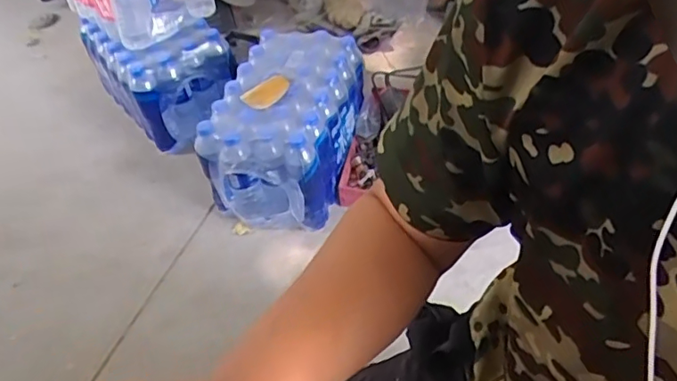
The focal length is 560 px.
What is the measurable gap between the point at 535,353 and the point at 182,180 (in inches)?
42.19

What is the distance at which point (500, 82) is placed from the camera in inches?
11.15

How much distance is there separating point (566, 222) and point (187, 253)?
0.945m

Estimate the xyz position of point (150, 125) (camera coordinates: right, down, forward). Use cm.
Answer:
(-42.4, -14.8, 126.2)

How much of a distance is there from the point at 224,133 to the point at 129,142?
1.463ft

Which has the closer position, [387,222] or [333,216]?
[387,222]

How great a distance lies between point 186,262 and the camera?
109.7cm

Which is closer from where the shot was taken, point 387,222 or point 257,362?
point 257,362

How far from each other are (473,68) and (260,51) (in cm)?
97.4

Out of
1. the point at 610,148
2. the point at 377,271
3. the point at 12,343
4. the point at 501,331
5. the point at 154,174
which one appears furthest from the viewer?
the point at 154,174

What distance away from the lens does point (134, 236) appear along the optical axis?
1145 mm

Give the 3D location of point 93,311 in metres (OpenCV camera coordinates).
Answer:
(-0.468, 0.231, 1.069)

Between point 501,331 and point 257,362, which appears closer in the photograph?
point 257,362

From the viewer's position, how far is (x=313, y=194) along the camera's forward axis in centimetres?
106.8

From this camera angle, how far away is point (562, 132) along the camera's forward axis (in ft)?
0.868

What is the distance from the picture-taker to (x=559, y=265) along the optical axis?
291mm

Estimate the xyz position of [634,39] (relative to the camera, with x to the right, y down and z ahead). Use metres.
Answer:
(0.124, -0.063, 0.234)

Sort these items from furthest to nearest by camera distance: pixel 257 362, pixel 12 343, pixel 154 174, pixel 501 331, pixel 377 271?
pixel 154 174, pixel 12 343, pixel 501 331, pixel 377 271, pixel 257 362

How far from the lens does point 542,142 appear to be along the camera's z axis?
0.274 m

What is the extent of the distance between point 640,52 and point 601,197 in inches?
2.52

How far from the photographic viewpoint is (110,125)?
1427 mm

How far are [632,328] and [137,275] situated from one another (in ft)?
3.312

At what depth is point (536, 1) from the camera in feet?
0.860
